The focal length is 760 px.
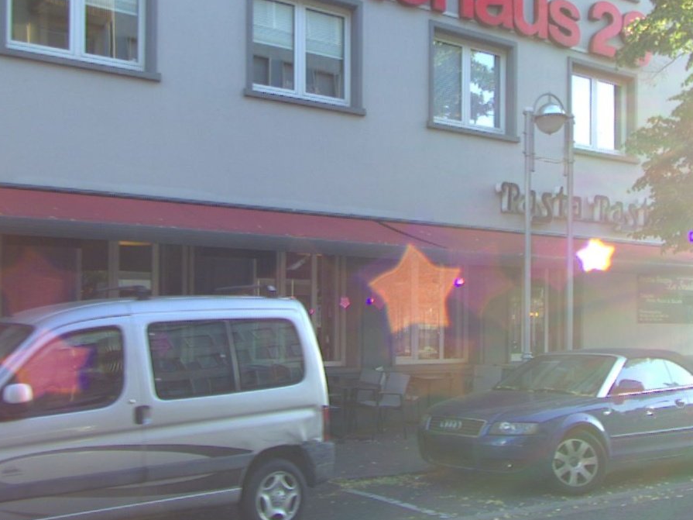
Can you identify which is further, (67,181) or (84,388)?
(67,181)

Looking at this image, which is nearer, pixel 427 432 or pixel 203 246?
pixel 427 432

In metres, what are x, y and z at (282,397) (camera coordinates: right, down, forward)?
(-0.49, 1.01, 5.77)

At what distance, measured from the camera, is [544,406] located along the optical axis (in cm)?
743

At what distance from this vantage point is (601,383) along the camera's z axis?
801 centimetres

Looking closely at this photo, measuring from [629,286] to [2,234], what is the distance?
1198 cm

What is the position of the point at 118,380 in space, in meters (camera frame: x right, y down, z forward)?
(-1.50, 0.76, 4.84)

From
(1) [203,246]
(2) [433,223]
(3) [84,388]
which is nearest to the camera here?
(3) [84,388]

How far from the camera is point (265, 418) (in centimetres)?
559

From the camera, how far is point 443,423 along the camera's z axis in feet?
25.1

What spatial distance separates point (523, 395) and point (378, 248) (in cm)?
283

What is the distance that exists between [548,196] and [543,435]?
7.82 m

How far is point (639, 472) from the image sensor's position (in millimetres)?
8380

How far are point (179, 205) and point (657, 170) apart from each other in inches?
323

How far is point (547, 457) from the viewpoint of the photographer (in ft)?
24.5

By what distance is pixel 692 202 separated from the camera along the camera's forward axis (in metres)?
12.7

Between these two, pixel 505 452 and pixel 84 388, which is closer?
pixel 84 388

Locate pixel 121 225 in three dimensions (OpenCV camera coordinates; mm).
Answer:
(-2320, -336, 7699)

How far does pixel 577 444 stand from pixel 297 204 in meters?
5.22

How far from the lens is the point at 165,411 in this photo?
5.08 m

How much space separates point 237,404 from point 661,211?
9.56 metres

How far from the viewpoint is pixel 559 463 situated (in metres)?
7.45

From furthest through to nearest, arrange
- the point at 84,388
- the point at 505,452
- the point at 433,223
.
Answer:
the point at 433,223, the point at 505,452, the point at 84,388
